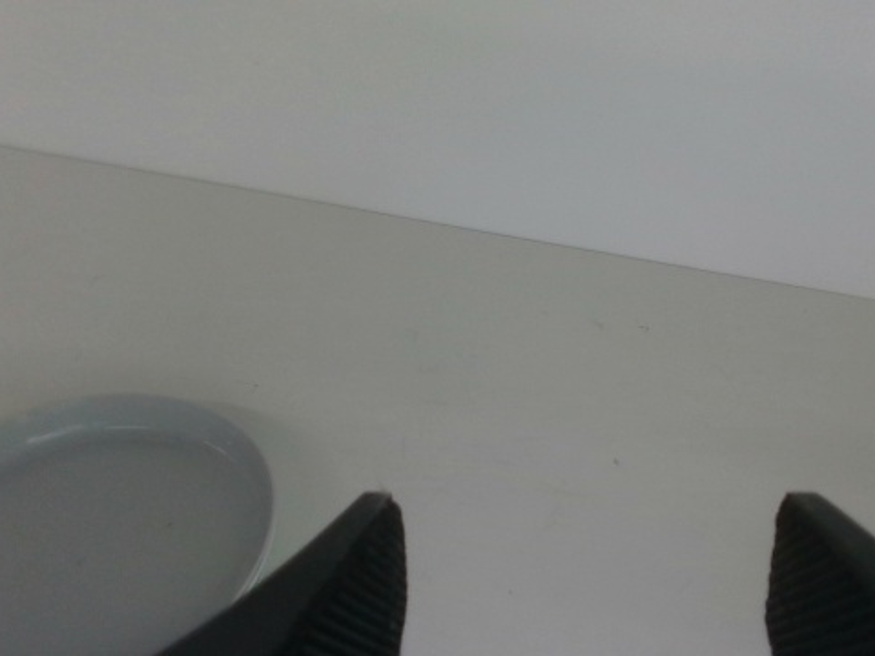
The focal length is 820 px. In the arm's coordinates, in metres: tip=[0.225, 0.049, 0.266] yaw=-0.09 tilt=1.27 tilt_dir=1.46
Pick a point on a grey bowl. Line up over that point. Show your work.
Grey bowl: at (115, 511)
Going straight down, the gripper lands: below the image
Offset right in the image ≈ -0.219 m
Offset up in the image ≈ 0.209 m
Image right, in the arm's axes = (cos(yaw), sin(yaw)) = (cos(-0.09), sin(-0.09)) = (0.996, -0.090)
Image up, in the arm's axes = (-sin(yaw), cos(yaw)) = (0.090, 0.996)
Move = offset right × image right + offset up × image up = -0.219 × (0.996, -0.090) + 0.209 × (0.090, 0.996) = (-0.199, 0.228) m
Target = tip + move = (0.225, 0.049) + (-0.199, 0.228) = (0.026, 0.277) m
Distance to move = √((-0.199)² + 0.228²) = 0.303 m
Lined up already (within 0.02 m)? 0.303 ≥ 0.02, so no
